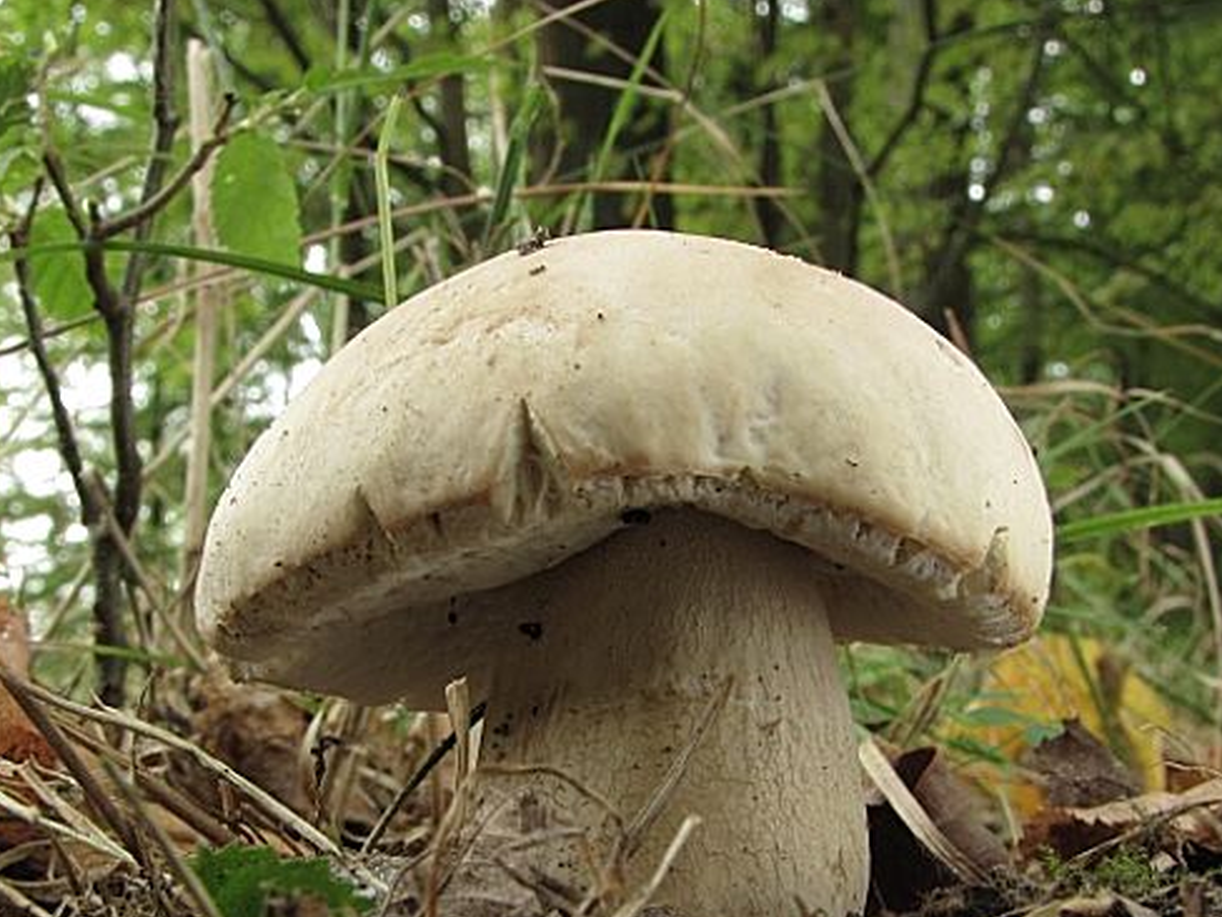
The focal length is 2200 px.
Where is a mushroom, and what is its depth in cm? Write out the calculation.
Position in the image: (634, 554)
Endpoints: (206, 547), (1047, 569)
Size in pixels = √((1047 − 206)² + (569 − 547)²) = 841 px
True size ≈ 11.5 cm
Depth = focal length × true size ÷ size in pixels = 2200 × 11.5 ÷ 841 = 30.1 cm
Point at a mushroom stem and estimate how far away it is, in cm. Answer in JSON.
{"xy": [642, 712], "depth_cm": 31.9}
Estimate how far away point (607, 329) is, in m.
0.28
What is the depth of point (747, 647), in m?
0.32
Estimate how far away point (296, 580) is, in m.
0.30
